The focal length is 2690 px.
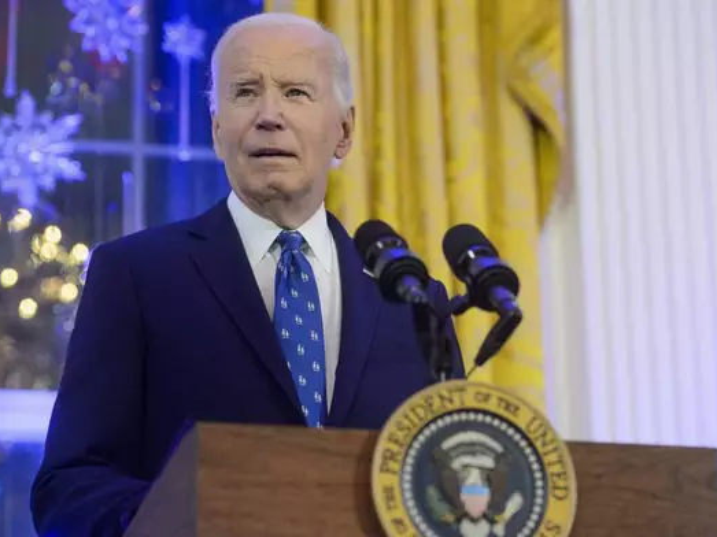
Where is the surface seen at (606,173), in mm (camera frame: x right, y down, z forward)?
(576, -221, 6251)

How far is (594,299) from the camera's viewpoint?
242 inches

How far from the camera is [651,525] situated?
9.07ft

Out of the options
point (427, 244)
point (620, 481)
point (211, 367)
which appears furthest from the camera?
point (427, 244)

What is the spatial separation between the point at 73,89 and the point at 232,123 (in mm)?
2354

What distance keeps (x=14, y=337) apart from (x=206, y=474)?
11.7 feet

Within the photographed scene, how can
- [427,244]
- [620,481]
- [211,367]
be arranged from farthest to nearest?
[427,244]
[211,367]
[620,481]

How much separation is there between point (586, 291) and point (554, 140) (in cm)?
36

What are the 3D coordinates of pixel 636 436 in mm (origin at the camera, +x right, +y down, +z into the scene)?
(616, 372, 5958)

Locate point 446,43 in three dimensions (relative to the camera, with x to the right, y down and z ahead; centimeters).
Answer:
(20, -51, 609)

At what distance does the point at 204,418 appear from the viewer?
145 inches

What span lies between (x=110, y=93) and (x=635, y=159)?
1249 mm

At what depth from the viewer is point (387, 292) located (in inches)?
114

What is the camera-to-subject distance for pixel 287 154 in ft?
13.3

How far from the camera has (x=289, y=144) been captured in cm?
405

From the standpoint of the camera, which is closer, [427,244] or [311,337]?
[311,337]

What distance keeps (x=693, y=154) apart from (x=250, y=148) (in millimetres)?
2467

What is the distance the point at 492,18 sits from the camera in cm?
628

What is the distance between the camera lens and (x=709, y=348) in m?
6.09

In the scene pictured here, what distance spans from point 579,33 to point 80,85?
3.91 feet

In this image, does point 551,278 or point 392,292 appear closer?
point 392,292

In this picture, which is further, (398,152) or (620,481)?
(398,152)

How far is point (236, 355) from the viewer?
3.69 m
